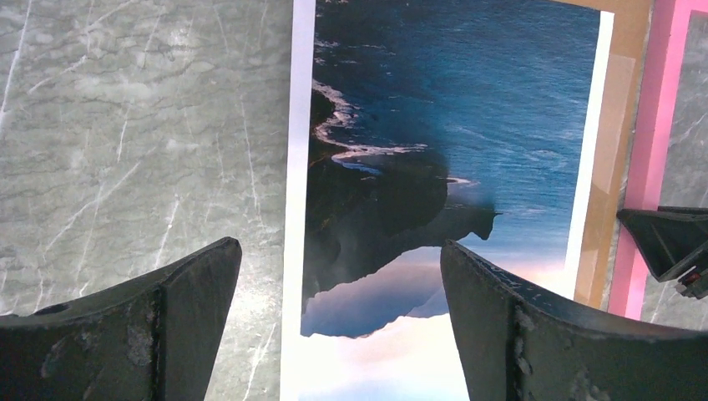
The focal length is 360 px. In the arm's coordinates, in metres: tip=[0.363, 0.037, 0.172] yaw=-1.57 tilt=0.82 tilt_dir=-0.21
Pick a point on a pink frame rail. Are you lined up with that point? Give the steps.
Pink frame rail: at (642, 200)
Going straight down, the gripper lands at: (306, 206)
Error right in the image ≈ 0.351 m
Error up in the image ≈ 0.003 m
Image right, in the arm's axes = (cos(yaw), sin(yaw)) = (cos(-1.57), sin(-1.57)) = (0.001, -1.000)
Image up, in the arm's axes = (-sin(yaw), cos(yaw)) = (1.000, 0.001)
Move = error right × image right + error up × image up = 0.351 × (0.001, -1.000) + 0.003 × (1.000, 0.001) = (0.003, -0.351) m
Goal = tip + move = (0.363, 0.037) + (0.003, -0.351) = (0.366, -0.314) m
Distance to move = √(0.003² + (-0.351)²) = 0.351 m
Lined up (within 0.02 m)? 0.351 ≥ 0.02, so no
